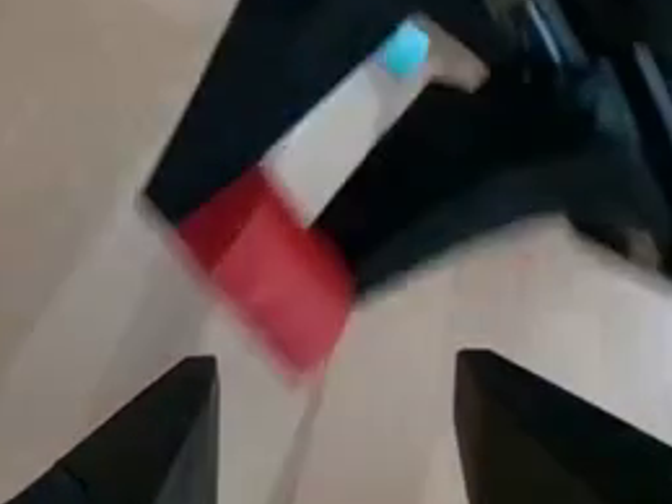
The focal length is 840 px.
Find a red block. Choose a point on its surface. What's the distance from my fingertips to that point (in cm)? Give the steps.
Where the fingertips would meet: pixel (329, 385), depth ≈ 10.9 cm
Red block: pixel (273, 266), depth ≈ 14.3 cm
Ahead = object depth − fingertip depth = 14.3 − 10.9 = 3.4 cm
Right of the fingertips ≈ -0.6 cm
Down from the fingertips ≈ -1.4 cm
Distance = √(ahead² + right² + down²) = √(3.4² + (-0.6)² + (-1.4)²) = 3.7 cm
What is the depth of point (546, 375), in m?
0.37
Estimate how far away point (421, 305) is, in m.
0.35
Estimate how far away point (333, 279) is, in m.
0.16
